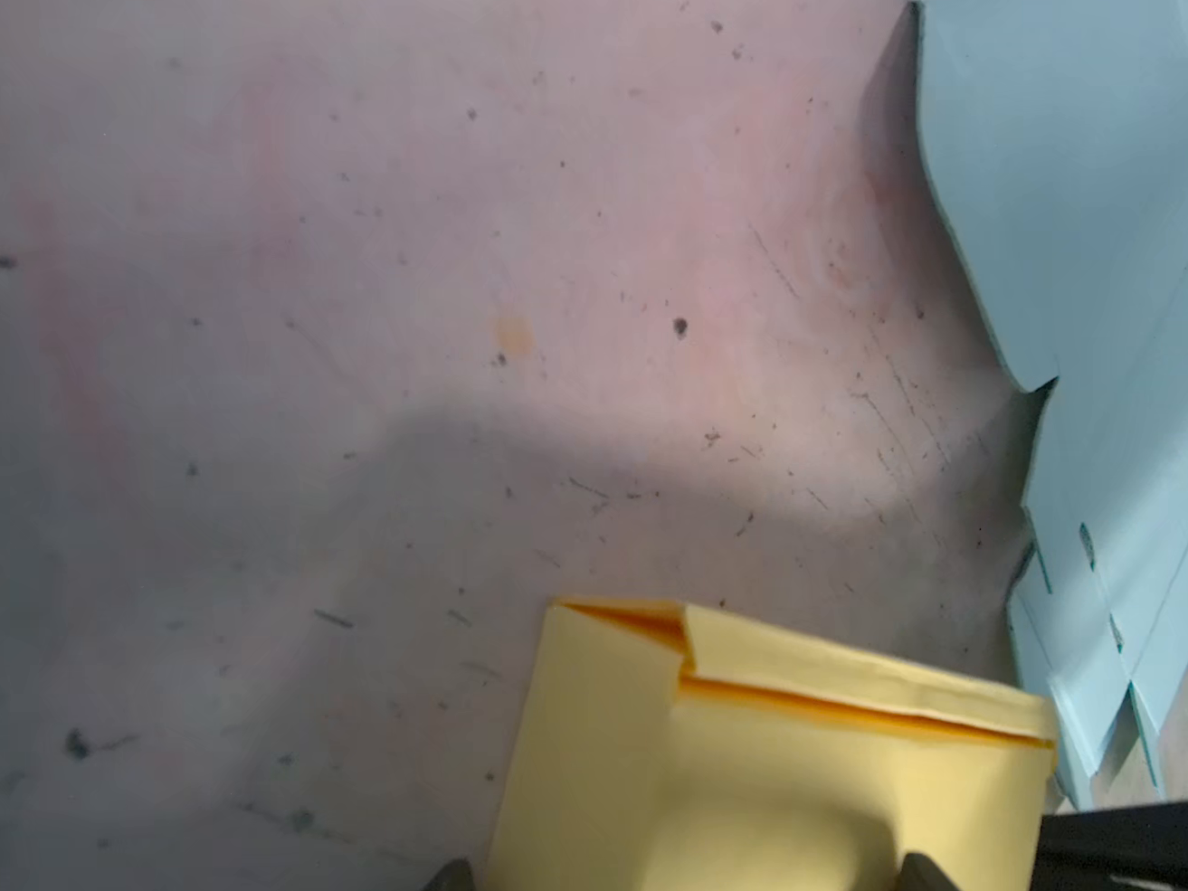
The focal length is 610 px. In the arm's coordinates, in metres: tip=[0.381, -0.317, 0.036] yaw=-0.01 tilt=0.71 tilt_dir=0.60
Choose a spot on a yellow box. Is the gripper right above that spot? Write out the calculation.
Yellow box: pixel (737, 764)
Going straight down, the gripper lands at: (675, 887)
Gap right in the image: about -0.003 m
Gap up in the image: about 0.026 m
Image right, in the arm's axes = (cos(yaw), sin(yaw)) = (cos(-0.01), sin(-0.01)) = (1.000, -0.010)
Image up, in the arm's axes = (-sin(yaw), cos(yaw)) = (0.010, 1.000)
Move = gap right * image right + gap up * image up = -0.003 * (1.000, -0.010) + 0.026 * (0.010, 1.000) = (-0.003, 0.026) m
Goal = tip + move = (0.381, -0.317) + (-0.003, 0.026) = (0.378, -0.291) m
Distance to move = sqrt((-0.003)^2 + 0.026^2) = 0.026 m
Lined up (within 0.02 m)? 0.026 >= 0.02, so no
